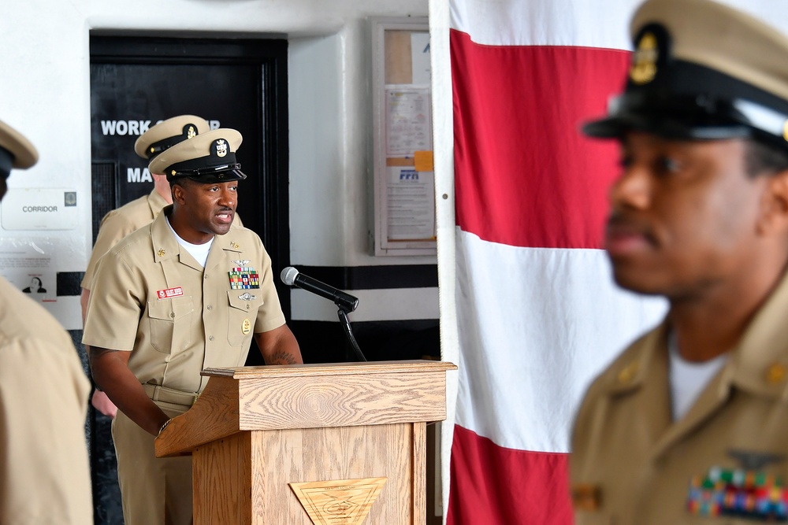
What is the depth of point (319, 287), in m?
4.802
